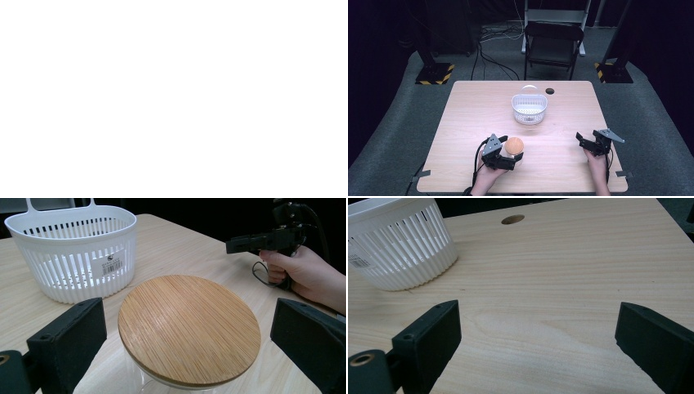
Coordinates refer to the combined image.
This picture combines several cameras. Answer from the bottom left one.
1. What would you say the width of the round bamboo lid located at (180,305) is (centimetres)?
Just about 6.5cm.
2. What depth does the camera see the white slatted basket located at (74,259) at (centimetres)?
About 20.4cm.
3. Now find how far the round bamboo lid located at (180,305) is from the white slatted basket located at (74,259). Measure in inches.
~6.7in
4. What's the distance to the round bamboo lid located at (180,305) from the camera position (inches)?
About 3.6in from the camera.
